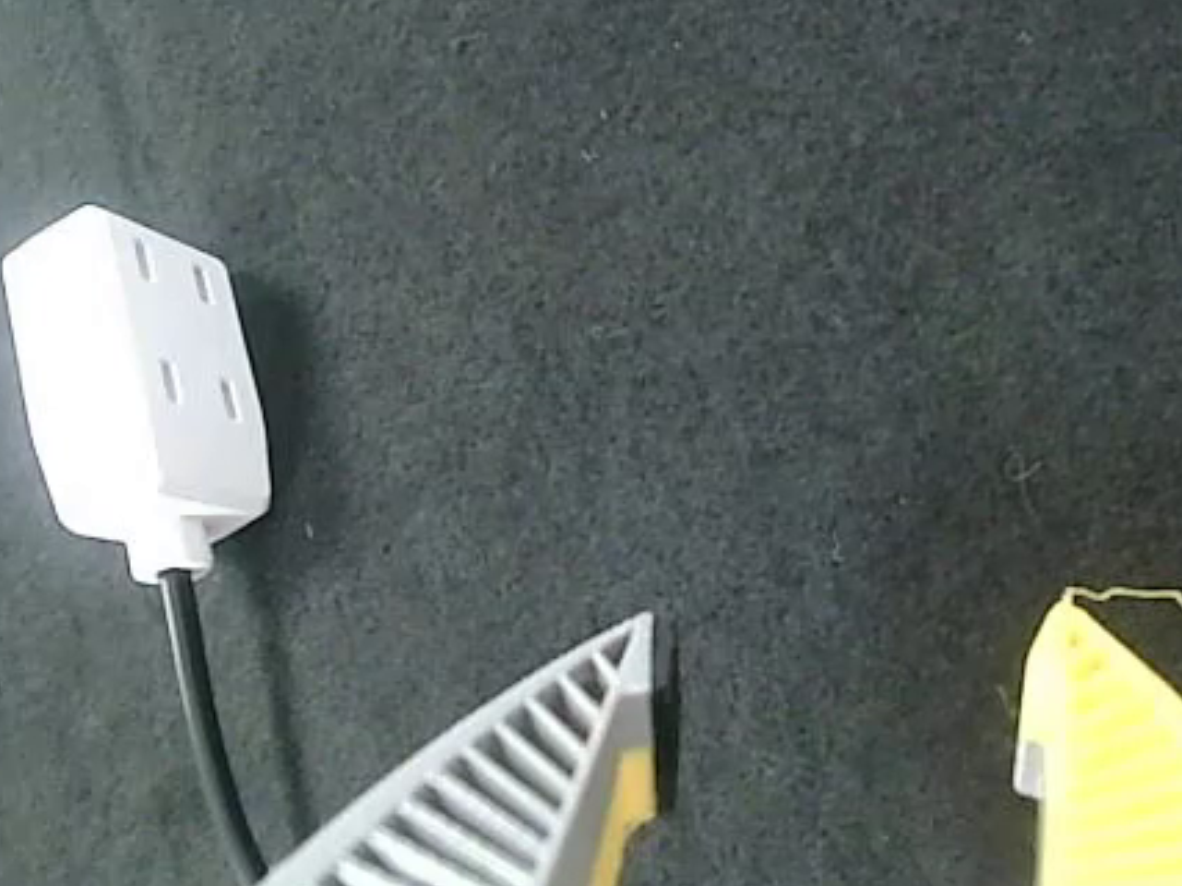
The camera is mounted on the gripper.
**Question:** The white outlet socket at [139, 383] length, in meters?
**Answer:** 0.057 m

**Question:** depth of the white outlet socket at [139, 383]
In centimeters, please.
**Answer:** 18.9 cm

